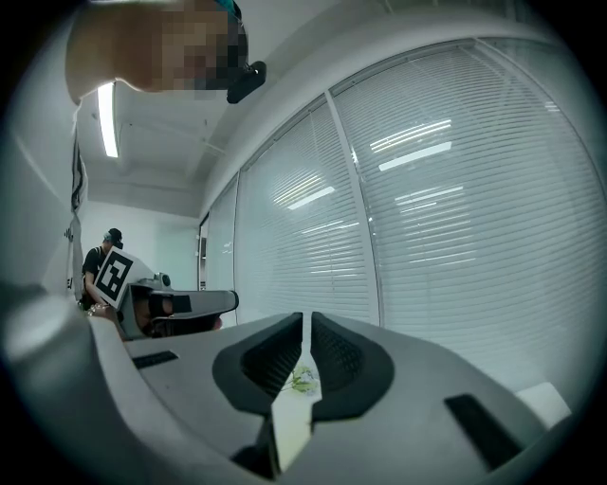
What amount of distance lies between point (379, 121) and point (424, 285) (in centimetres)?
65.9

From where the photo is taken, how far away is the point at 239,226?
116.1 cm

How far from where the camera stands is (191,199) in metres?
2.566

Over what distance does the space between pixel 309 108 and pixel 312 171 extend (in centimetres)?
56.1

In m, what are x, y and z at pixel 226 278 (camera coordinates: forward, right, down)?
(1.243, -0.748, 0.354)

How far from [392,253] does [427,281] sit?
0.459ft

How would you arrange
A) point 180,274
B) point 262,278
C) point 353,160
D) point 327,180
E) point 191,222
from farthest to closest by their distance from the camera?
point 191,222, point 180,274, point 262,278, point 327,180, point 353,160

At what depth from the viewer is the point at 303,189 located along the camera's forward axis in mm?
717

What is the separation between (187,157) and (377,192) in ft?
10.549

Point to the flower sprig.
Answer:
[303,380]

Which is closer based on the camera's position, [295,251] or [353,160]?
[353,160]

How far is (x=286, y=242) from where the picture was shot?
0.750m

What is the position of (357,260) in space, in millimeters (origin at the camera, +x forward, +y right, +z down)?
(497, 189, 72)

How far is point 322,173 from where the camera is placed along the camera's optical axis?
2.114ft

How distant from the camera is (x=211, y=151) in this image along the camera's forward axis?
192.2cm

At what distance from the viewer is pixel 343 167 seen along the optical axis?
0.571m

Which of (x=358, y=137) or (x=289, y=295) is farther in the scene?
(x=289, y=295)

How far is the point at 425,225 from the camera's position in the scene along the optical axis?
360 millimetres
